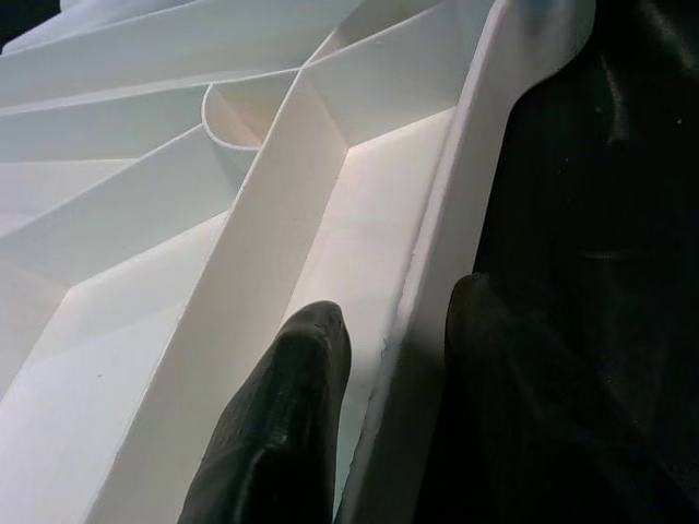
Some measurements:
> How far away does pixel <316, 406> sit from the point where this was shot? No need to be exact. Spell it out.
Sixty-seven millimetres
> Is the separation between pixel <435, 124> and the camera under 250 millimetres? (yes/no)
Yes
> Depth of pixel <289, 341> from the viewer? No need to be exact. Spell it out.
Seventy-nine millimetres
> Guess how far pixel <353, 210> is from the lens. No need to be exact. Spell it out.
One hundred forty-six millimetres
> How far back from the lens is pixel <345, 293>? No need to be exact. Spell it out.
One hundred thirty-one millimetres
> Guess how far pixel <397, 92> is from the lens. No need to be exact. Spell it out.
One hundred forty-seven millimetres
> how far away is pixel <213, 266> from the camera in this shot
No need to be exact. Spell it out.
One hundred twenty millimetres
